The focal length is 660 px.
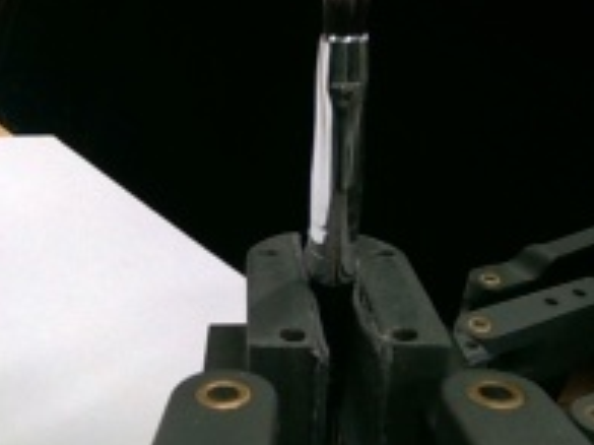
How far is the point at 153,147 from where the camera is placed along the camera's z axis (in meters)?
1.379

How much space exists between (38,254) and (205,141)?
0.925 m

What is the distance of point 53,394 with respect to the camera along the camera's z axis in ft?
1.009

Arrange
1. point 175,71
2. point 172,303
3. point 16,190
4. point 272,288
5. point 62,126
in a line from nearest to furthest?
point 272,288, point 172,303, point 16,190, point 175,71, point 62,126

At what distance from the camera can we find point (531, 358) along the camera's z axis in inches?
6.52

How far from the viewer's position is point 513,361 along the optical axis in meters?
0.165

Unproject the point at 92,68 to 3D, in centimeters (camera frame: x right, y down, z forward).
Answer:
(-45.3, -33.9, 145.1)

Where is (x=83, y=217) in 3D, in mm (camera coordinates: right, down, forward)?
(-157, -3, 477)

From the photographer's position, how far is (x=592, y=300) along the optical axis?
0.556 feet

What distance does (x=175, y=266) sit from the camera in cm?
47.8

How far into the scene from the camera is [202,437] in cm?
6.4

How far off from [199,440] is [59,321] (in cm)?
32.1

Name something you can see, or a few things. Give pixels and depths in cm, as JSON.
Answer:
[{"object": "brush", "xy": [336, 117], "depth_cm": 8.8}]

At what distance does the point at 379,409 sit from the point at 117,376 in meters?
0.285

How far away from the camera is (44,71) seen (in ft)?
4.712

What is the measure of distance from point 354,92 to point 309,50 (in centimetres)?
113.8

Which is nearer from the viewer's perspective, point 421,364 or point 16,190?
point 421,364
